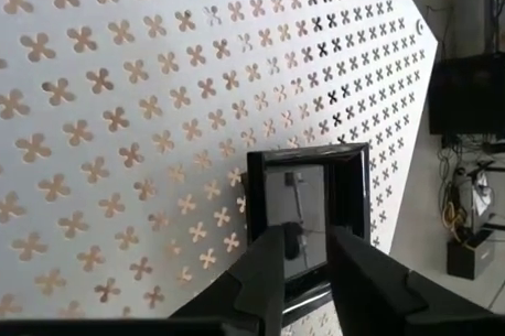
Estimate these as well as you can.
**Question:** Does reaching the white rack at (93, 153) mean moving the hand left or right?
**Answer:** Left.

